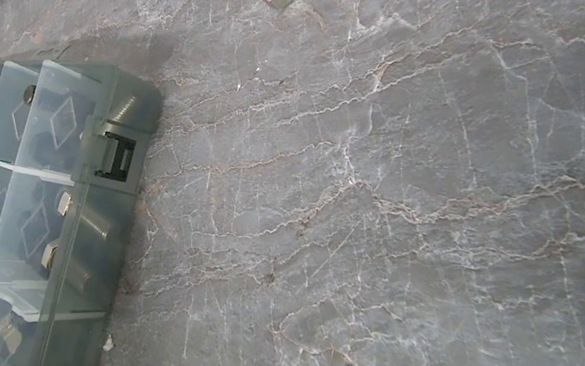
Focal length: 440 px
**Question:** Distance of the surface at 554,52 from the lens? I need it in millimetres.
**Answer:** 181

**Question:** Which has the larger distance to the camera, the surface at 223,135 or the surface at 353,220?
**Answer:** surface at 223,135

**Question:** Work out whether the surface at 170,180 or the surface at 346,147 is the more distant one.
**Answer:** surface at 170,180

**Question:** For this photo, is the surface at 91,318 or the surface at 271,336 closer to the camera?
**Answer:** surface at 271,336

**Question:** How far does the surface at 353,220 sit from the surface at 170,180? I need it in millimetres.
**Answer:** 130

